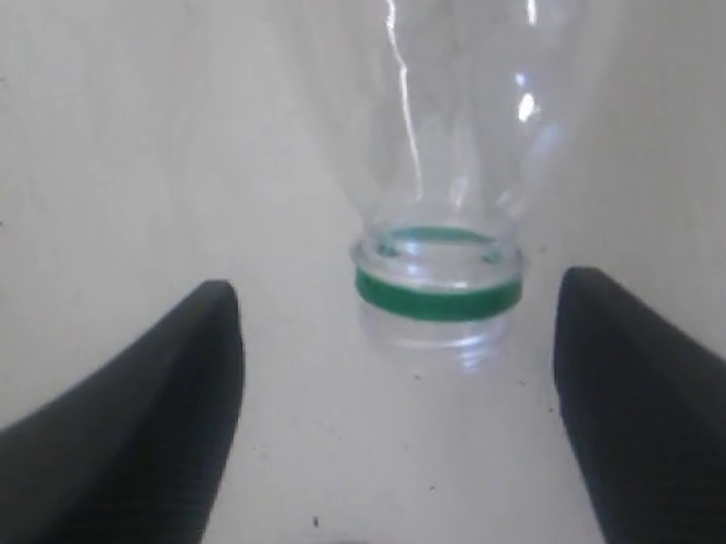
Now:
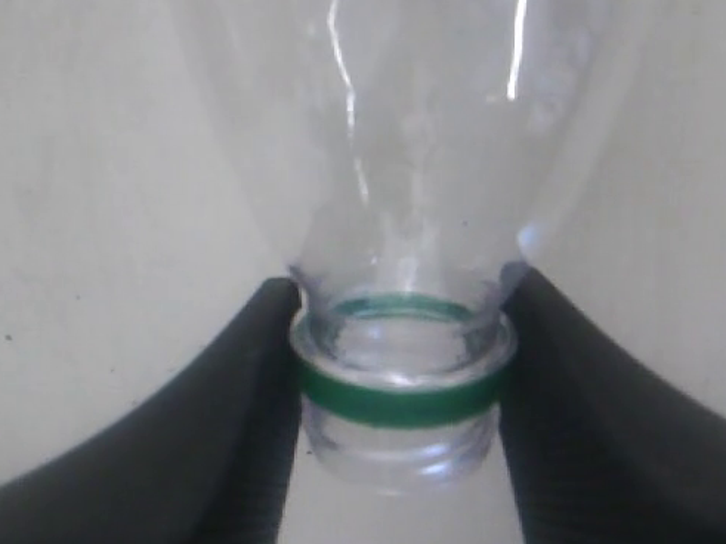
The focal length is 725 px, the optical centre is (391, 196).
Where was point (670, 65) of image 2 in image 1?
[714, 66]
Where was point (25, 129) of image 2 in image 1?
[135, 219]
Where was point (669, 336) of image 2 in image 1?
out of view
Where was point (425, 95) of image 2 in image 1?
[482, 132]
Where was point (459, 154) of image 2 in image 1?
[523, 182]
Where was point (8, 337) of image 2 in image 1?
hidden
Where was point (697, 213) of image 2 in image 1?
out of view
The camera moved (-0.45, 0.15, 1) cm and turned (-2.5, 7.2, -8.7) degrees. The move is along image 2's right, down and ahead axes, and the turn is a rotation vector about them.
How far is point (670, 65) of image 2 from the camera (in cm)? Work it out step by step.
Match in image 1: (714, 66)
Lens distortion: small
Without the rotation = (714, 66) rotated by (2.5, -7.2, 8.7) degrees = (630, 82)
Parallax in x = 630 − 670 = -40 px
Pixels from centre = 630 − 391 = 239 px
Depth = (focal length × move right − pixels from centre × move ahead) ÷ parallax = (725 × (-0.45) − 239 × 1) ÷ (-40) = (-326.25 − 239) ÷ (-40) = -565.25 ÷ (-40) = 14.1 cm
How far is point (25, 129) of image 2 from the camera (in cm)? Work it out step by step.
Match in image 1: (135, 219)
Lens distortion: small
Without the rotation = (135, 219) rotated by (2.5, -7.2, 8.7) degrees = (29, 139)
Parallax in y = 139 − 129 = 10 px
Pixels from centre = 139 − 196 = -57 px
Depth = (focal length × move down − pixels from centre × move ahead) ÷ parallax = (725 × 0.15 − (-57) × 1) ÷ 10 = (108.75 − (-57)) ÷ 10 = 165.75 ÷ 10 = 16.6 cm
